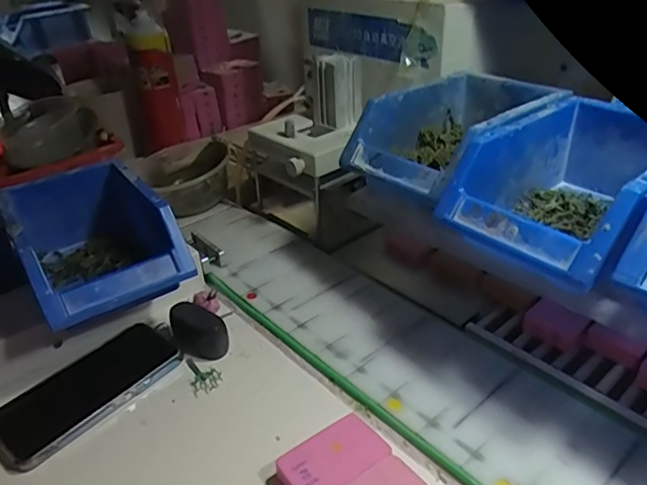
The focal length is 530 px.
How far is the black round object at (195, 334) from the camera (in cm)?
47.8
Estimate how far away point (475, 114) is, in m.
0.450
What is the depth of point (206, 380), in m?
0.453
